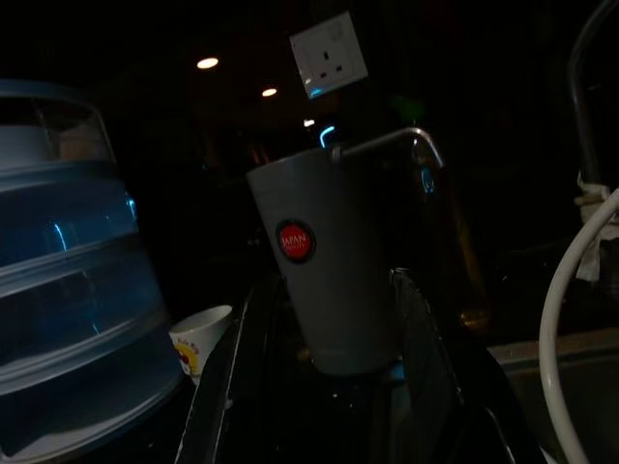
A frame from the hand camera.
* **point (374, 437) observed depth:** 0.358 m
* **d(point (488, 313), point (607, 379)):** 0.127 m
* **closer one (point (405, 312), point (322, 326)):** Point (405, 312)
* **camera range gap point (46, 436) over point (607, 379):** 0.083 m
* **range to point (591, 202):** 0.401 m
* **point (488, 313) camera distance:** 0.465 m
